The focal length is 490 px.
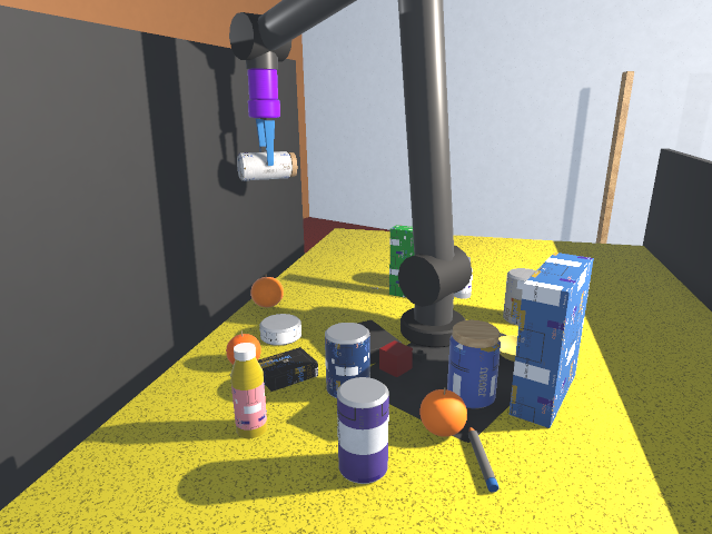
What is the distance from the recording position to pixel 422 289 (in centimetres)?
95.1

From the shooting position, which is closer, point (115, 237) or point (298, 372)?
point (298, 372)

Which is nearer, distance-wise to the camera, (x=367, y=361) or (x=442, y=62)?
(x=367, y=361)

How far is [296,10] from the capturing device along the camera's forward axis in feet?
3.391

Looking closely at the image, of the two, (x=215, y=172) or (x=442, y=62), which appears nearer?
(x=442, y=62)

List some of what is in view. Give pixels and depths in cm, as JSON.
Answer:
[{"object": "box", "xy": [288, 368], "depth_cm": 84.6}, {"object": "marker", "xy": [483, 461], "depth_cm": 64.9}, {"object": "jar", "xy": [474, 363], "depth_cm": 74.8}, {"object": "bottle", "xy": [248, 393], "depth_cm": 69.3}]

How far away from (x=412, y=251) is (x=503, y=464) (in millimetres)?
597

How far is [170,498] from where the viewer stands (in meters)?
0.611

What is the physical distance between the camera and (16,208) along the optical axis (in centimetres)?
73.2

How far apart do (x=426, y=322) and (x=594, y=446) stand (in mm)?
381

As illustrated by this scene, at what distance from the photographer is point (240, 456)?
682 mm

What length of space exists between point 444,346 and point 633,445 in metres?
0.366

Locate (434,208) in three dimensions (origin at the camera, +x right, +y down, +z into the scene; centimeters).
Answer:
(14.7, -11.0, 91.8)

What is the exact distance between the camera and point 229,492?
0.620 m

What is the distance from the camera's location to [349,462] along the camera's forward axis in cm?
62.1

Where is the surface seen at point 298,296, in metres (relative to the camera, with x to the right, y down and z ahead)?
(-0.144, 0.074, 1.233)

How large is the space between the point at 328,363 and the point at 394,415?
13.3 centimetres

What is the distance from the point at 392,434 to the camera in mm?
724
